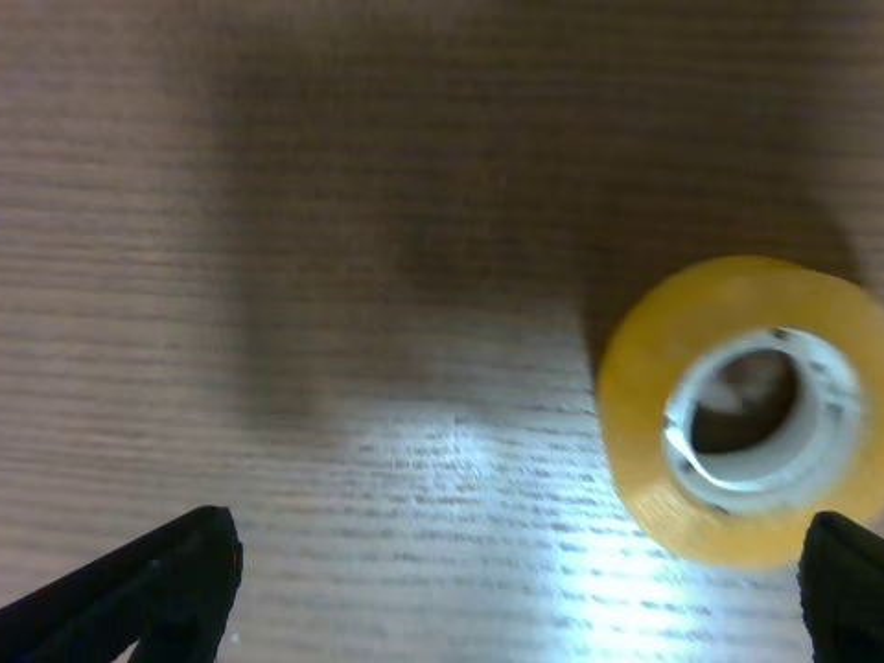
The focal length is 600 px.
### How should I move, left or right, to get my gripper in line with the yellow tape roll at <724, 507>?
right

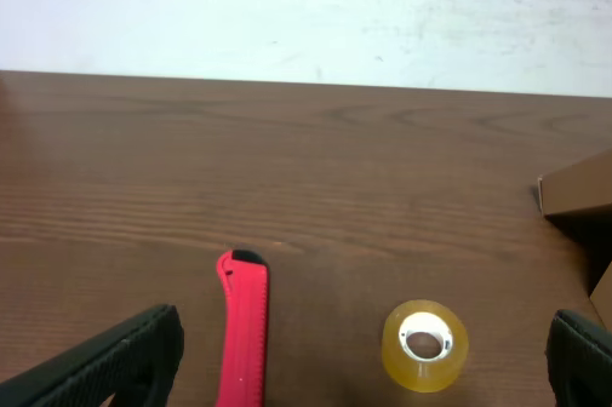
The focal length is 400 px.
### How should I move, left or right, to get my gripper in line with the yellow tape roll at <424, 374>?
right

